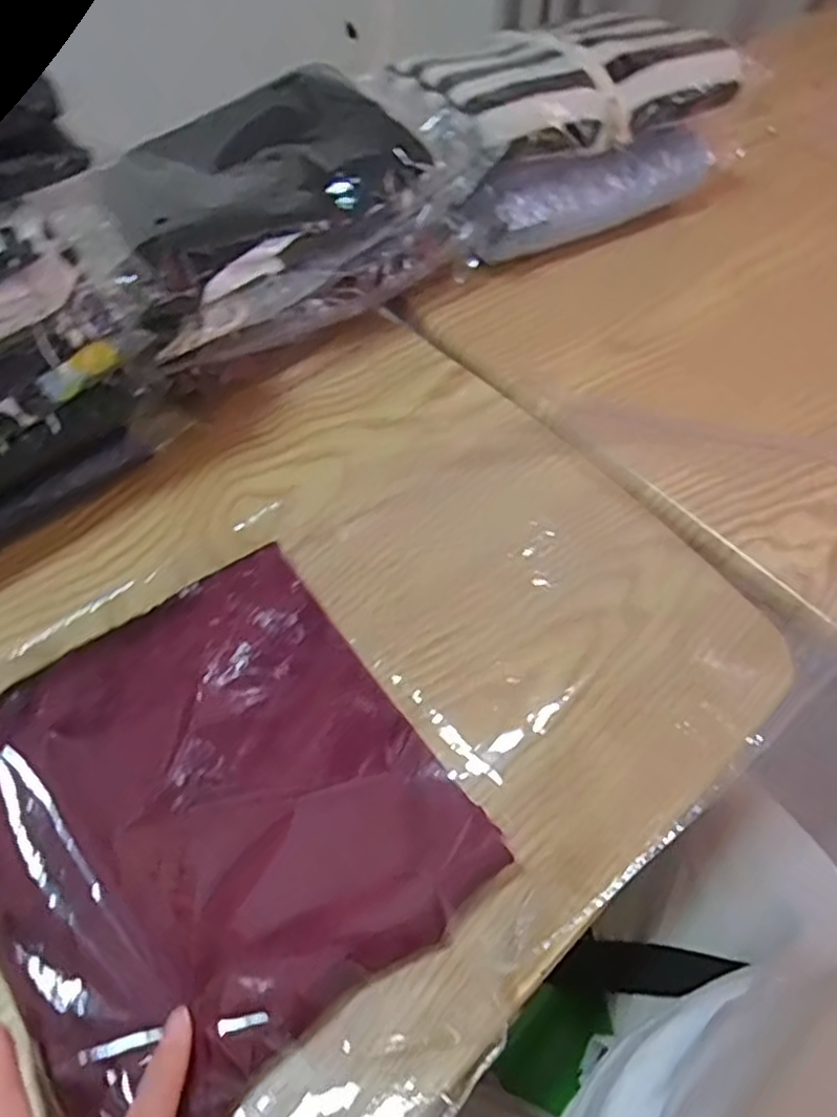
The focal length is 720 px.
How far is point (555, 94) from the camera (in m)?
0.544
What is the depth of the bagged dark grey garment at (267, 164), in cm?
47.6
